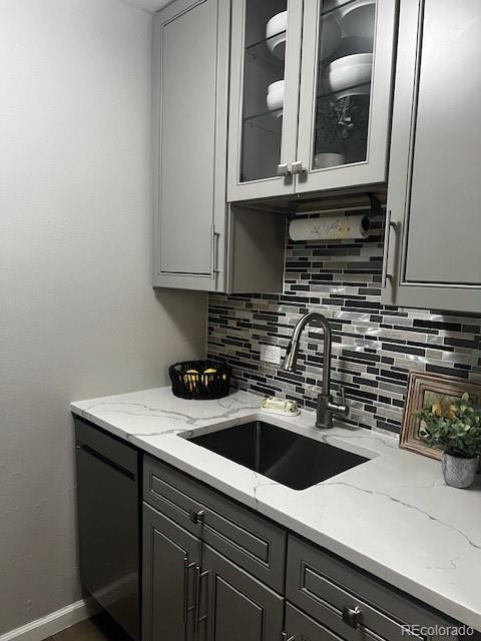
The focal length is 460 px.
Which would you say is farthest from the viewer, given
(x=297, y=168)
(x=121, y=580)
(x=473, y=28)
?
(x=121, y=580)

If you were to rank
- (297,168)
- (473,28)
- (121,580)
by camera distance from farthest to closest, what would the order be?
(121,580) > (297,168) > (473,28)

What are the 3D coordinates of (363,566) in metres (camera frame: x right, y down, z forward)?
(0.24, 0.48, 0.90)

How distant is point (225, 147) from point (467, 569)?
1.39 m

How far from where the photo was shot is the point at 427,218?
3.67 ft

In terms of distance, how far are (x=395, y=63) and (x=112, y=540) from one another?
1.78 meters

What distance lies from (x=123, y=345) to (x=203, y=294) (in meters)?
0.47

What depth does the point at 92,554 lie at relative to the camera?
183 centimetres

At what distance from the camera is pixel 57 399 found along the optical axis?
5.94ft

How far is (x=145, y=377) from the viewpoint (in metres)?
2.06

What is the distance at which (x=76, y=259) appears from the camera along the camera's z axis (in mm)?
1795

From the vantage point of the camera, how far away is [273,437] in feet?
5.74

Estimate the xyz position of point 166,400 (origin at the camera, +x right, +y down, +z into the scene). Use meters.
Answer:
(-0.31, 0.33, 1.93)

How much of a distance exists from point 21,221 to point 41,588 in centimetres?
143

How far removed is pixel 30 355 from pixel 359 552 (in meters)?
1.34

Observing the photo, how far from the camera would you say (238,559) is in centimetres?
120

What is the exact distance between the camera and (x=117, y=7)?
1795 millimetres

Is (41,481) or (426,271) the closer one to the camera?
(426,271)

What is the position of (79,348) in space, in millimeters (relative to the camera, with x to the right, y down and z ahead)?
(-644, 110, 1847)

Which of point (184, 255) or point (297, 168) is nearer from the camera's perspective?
point (297, 168)

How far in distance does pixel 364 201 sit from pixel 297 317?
52 cm

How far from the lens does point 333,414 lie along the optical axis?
1.63m
